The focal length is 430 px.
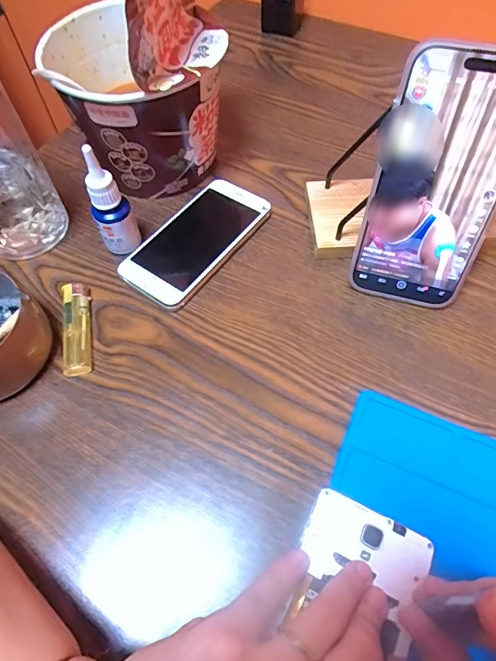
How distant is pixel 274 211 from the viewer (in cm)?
38.5

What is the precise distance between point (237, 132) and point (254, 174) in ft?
0.18

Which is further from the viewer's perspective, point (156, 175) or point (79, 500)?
point (156, 175)

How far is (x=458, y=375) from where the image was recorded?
30.3 cm

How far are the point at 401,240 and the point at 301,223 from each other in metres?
0.10

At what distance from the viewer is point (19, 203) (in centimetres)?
33.3

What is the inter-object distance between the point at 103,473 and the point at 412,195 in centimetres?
27.3

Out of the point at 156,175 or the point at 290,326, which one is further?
the point at 156,175

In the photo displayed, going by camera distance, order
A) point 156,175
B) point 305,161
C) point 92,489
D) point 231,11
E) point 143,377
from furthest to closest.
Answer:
point 231,11 > point 305,161 > point 156,175 > point 143,377 > point 92,489

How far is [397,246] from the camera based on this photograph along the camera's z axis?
30.9cm

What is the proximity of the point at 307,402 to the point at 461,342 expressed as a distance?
0.415 feet

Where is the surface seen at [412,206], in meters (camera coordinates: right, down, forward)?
(0.112, -0.084, 0.290)

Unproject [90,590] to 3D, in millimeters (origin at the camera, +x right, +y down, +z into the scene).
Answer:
(-90, 148, 243)

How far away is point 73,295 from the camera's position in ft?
1.09

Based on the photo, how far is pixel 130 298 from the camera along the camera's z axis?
1.122 feet

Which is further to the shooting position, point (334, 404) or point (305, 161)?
point (305, 161)

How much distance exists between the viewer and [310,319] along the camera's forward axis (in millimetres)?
328

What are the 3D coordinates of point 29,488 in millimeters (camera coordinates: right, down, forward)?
(-138, 100, 270)

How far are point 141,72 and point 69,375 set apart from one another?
0.22 metres

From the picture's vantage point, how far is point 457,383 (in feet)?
0.98

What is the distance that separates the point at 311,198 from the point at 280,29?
1.036 ft

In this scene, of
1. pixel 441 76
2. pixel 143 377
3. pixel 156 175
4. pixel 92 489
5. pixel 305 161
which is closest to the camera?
pixel 441 76

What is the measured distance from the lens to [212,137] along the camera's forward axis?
0.38 metres
